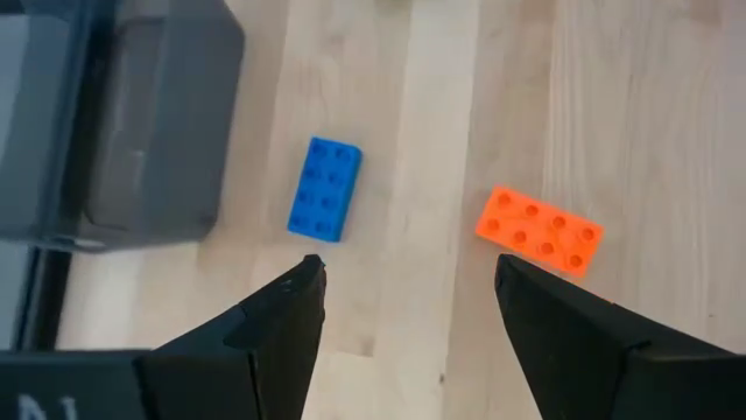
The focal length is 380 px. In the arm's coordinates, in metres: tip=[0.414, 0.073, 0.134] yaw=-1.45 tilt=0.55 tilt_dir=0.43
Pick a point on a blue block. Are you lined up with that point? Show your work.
Blue block: pixel (324, 188)
Where the gripper would land: (432, 279)
Error right in the image ≈ -0.065 m
Error up in the image ≈ 0.057 m
Image right, in the arm's axes = (cos(yaw), sin(yaw)) = (cos(-1.45), sin(-1.45)) = (0.121, -0.993)
Image up, in the arm's axes = (-sin(yaw), cos(yaw)) = (0.993, 0.121)
Move = error right × image right + error up × image up = -0.065 × (0.121, -0.993) + 0.057 × (0.993, 0.121) = (0.049, 0.071) m
Target = tip + move = (0.414, 0.073) + (0.049, 0.071) = (0.463, 0.144) m
Length of the move = √(0.049² + 0.071²) = 0.086 m
Lined up (within 0.02 m)? 0.086 ≥ 0.02, so no
